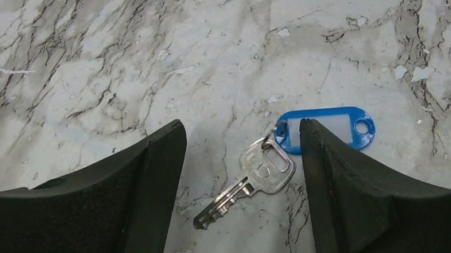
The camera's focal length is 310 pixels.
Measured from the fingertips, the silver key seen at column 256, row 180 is 2.6 centimeters away.
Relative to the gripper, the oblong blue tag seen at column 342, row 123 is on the right.
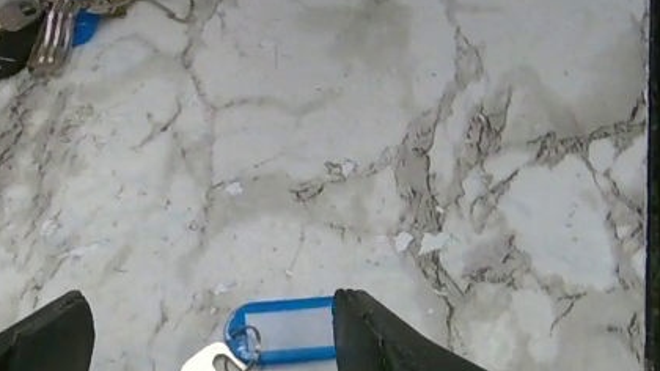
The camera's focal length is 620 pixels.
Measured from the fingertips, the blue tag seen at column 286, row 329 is 6.8 centimeters away.
